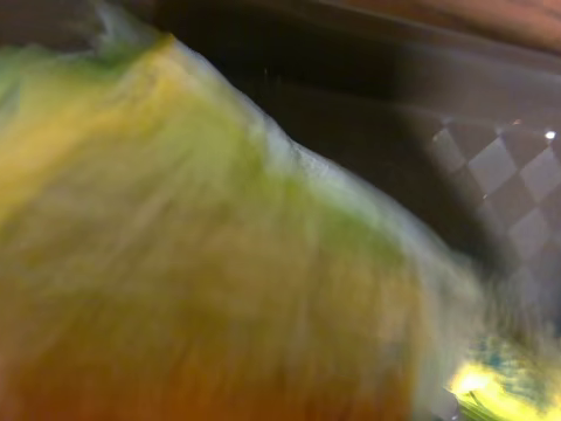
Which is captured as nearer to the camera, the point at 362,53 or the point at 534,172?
the point at 362,53

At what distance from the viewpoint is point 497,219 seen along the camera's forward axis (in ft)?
0.385

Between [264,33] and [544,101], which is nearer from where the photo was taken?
[264,33]

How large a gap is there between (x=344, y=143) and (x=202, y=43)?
1.69 inches

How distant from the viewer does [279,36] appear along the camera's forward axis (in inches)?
3.62

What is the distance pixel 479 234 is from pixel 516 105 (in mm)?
38

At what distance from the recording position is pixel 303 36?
9.4 centimetres

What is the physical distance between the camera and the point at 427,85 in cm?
10.5

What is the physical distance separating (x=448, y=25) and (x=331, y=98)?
40 millimetres

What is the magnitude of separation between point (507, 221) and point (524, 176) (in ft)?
0.046

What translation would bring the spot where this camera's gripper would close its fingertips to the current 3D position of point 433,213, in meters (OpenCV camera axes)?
(0.052, -0.033, 0.016)

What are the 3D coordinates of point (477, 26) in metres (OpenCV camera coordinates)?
(0.054, -0.051, 0.109)

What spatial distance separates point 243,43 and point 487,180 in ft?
0.259

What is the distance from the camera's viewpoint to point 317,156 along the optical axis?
9.9 centimetres

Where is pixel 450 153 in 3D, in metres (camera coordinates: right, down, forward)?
(0.047, -0.016, 0.110)

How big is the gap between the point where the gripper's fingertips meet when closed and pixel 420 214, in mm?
60

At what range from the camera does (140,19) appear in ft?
0.271

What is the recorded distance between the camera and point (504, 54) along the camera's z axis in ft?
0.357

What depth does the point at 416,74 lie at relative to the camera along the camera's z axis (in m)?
0.103

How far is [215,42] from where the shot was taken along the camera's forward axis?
0.088 m

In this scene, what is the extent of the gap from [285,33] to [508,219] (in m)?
0.085

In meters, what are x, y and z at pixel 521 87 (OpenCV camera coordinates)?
(0.067, -0.034, 0.111)

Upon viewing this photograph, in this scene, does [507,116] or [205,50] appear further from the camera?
[507,116]
